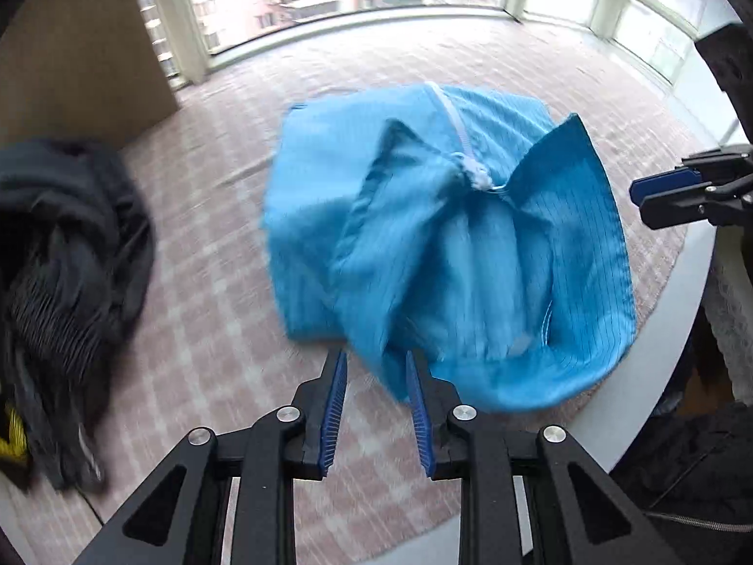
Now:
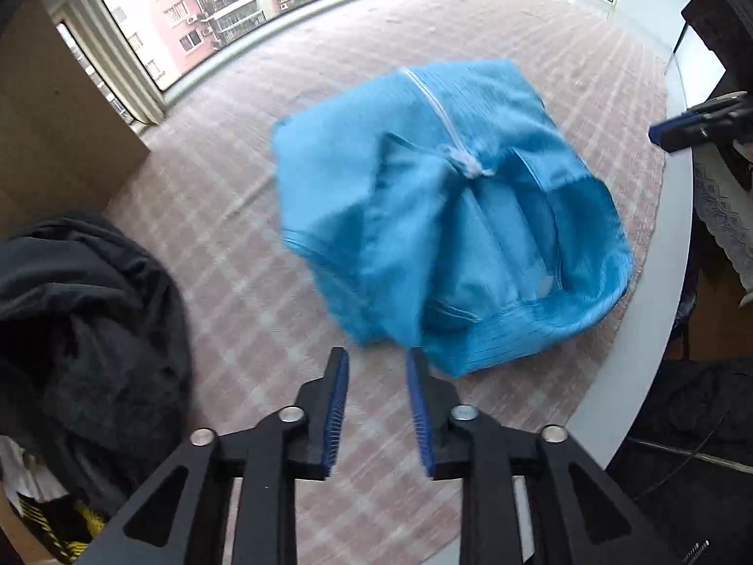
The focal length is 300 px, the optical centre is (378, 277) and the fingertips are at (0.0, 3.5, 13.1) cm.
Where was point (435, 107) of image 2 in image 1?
[453, 119]
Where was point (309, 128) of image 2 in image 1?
[321, 116]
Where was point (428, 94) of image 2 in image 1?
[448, 107]
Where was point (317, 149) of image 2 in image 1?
[323, 140]
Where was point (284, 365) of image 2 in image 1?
[218, 335]
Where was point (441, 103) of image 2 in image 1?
[460, 117]
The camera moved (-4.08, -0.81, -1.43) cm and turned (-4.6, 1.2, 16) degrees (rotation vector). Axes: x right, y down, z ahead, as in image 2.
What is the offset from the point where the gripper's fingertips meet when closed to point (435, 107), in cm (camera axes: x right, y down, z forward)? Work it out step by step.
Same point in image 1: (453, 119)
Lens distortion: too large to triangulate
Estimated depth ≈ 20.5 cm
Right of the camera ≈ 4.5 cm
Down from the camera ≈ -13.3 cm
Offset = (right, down, depth) − fingertips = (4.5, -13.3, 20.5) − (0.0, 3.5, 13.1) = (4.5, -16.8, 7.4) cm
Would the fingertips close on that exact spot? no
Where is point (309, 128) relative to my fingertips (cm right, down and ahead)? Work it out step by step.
Same point in image 1: (321, 116)
Lens distortion: too large to triangulate
Estimated depth ≈ 23.2 cm
Right of the camera ≈ -6.0 cm
Down from the camera ≈ -12.9 cm
Offset = (right, down, depth) − fingertips = (-6.0, -12.9, 23.2) − (0.0, 3.5, 13.1) = (-6.0, -16.4, 10.1) cm
Would the fingertips close on that exact spot? no
